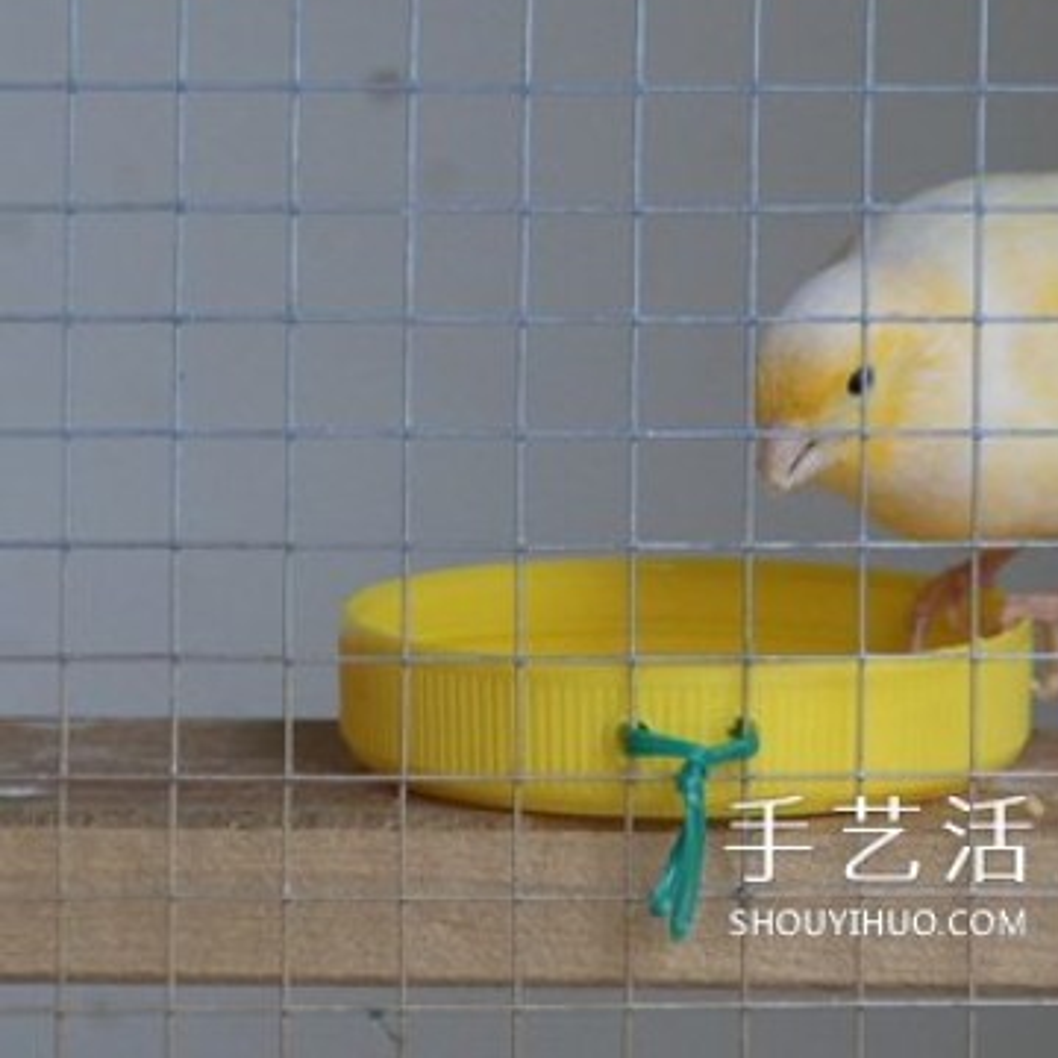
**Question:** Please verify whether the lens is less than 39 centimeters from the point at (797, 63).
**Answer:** no

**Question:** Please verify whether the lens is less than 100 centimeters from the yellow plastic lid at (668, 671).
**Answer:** yes

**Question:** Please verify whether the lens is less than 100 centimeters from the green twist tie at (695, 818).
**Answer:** yes

